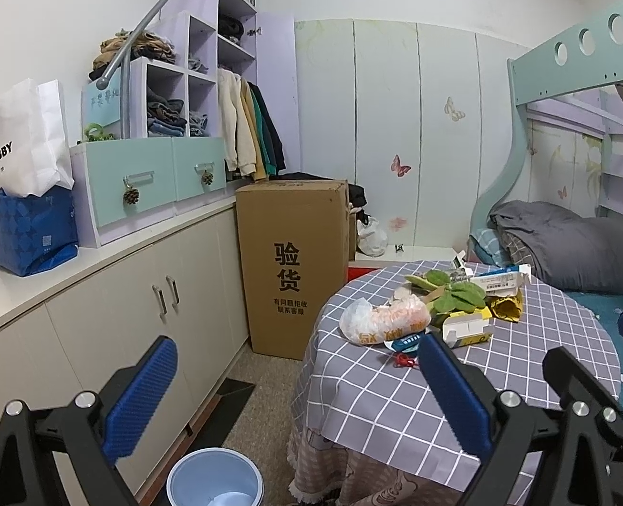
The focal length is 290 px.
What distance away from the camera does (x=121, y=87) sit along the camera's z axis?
68.3cm

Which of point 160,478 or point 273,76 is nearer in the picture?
point 160,478

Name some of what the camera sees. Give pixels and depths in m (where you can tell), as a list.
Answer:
- tall cardboard box (294, 264): 1.237 m
- light blue bucket (215, 484): 0.653 m
- yellow wrapper (509, 305): 0.434 m
- blue bag (34, 236)
- round table (533, 365): 0.310 m
- crumpled plastic bag (382, 319): 0.387 m

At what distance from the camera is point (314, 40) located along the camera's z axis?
149.8 centimetres

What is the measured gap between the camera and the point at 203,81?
110.2cm

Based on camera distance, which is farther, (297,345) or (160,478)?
(297,345)

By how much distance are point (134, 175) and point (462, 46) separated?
6.286ft

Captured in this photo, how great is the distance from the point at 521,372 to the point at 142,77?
1.199 m

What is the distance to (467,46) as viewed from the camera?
1307 millimetres

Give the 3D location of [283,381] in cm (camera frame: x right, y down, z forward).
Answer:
(-12.3, 58.9, 125.0)

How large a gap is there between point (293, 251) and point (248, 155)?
0.512m

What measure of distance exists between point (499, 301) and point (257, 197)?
964 mm

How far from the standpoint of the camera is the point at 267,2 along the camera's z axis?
142.9cm

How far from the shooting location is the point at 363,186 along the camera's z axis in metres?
1.767

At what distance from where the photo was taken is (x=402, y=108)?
155.7 centimetres

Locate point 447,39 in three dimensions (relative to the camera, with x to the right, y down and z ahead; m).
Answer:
(0.868, -1.323, 1.328)

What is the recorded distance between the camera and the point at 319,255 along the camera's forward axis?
120.2 cm

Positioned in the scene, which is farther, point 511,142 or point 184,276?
point 511,142
